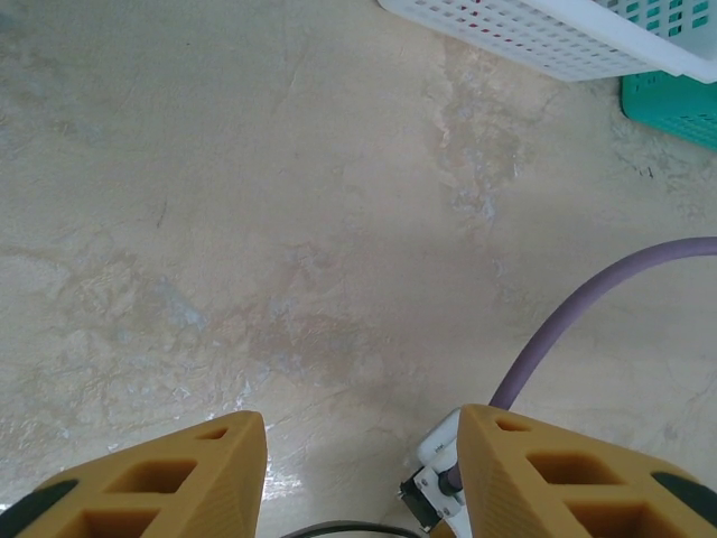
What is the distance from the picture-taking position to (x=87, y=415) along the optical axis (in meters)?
0.21

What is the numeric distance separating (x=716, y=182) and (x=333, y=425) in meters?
0.50

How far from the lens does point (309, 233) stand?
0.26m

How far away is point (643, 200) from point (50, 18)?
18.72 inches

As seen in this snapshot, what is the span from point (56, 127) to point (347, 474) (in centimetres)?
24.7

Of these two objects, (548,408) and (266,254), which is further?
(548,408)

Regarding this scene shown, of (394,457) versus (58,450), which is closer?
(58,450)

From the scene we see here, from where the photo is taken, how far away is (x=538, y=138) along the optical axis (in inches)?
13.91

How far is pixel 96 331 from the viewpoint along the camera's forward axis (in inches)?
8.33

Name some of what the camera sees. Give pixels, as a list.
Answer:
- thick purple arm lead (560, 319)

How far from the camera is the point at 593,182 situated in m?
0.38

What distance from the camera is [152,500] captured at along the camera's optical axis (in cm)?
5.9

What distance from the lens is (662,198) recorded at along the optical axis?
16.94 inches

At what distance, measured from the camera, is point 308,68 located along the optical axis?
0.873 ft

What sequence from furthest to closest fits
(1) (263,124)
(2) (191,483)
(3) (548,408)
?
(3) (548,408) > (1) (263,124) > (2) (191,483)

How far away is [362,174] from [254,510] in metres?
0.22

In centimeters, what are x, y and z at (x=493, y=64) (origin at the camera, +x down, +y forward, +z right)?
(-15.6, 33.5, 10.8)

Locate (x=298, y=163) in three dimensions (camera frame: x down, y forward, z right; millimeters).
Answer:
(-62, 261, -33)
